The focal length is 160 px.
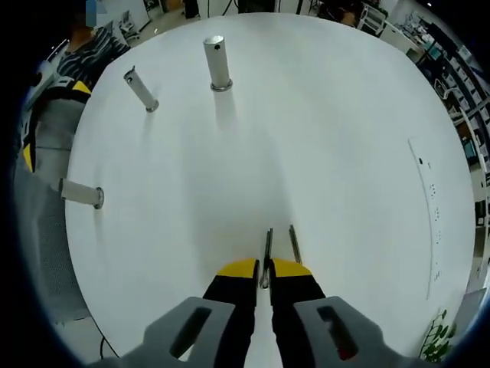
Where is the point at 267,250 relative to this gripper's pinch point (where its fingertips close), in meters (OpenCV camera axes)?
(0.007, -0.011, -0.001)

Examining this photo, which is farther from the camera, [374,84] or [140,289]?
[374,84]

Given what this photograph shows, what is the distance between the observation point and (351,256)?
0.405 feet

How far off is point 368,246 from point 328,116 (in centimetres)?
14.3

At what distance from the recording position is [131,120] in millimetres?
149

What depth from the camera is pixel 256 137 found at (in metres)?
0.145

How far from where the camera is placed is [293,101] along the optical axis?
0.511ft

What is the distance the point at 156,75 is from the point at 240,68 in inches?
5.17

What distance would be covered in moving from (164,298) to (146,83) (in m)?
0.278

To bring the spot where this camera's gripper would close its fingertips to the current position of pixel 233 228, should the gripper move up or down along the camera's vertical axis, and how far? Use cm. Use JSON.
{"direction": "up", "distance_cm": 2.9}

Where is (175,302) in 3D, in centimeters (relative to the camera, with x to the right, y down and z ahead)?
(-7.5, 10.7, 11.0)

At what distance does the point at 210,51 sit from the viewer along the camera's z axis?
0.342 feet

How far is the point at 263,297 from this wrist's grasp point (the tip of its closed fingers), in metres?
0.032

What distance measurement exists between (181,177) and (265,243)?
0.092 m

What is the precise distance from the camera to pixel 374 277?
0.118 metres

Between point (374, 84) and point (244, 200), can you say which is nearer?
point (244, 200)

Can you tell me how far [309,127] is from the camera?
14.9 centimetres

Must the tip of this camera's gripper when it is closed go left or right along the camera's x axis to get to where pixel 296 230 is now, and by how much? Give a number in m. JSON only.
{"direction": "right", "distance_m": 0.030}

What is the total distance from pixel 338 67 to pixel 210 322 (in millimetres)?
311

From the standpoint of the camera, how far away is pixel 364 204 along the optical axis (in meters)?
0.134

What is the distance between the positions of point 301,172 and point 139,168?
16.0 centimetres

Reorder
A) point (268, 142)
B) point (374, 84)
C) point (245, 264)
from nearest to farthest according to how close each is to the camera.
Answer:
point (245, 264) < point (268, 142) < point (374, 84)

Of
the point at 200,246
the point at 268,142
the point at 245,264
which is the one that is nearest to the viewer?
the point at 245,264

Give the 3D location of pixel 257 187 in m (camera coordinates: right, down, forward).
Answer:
(0.002, 0.000, 0.135)

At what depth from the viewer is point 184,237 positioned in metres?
0.124

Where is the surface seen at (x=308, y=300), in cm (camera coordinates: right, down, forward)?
(2.6, 5.4, 6.2)
